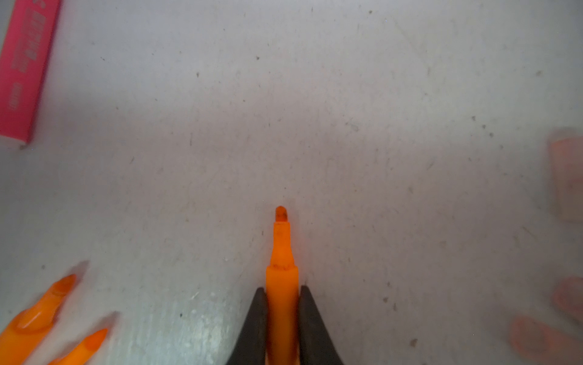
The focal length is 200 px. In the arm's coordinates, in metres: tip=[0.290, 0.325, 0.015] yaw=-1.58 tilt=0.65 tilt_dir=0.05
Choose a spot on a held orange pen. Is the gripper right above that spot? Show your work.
Held orange pen: pixel (281, 272)
Going straight down, the gripper lands at: (282, 298)
Error right in the image ≈ 0.000 m
Error up in the image ≈ 0.013 m
Image right, in the arm's axes = (cos(yaw), sin(yaw)) = (cos(-1.58), sin(-1.58)) = (-0.009, -1.000)
Image up, in the arm's axes = (-sin(yaw), cos(yaw)) = (1.000, -0.009)
Move = error right * image right + error up * image up = 0.000 * (-0.009, -1.000) + 0.013 * (1.000, -0.009) = (0.013, 0.000) m
Target = tip + move = (0.290, 0.325) + (0.013, 0.000) = (0.303, 0.325) m
Distance to move = sqrt(0.013^2 + 0.000^2) = 0.013 m
Lined up (within 0.02 m)? 0.013 < 0.02, so yes
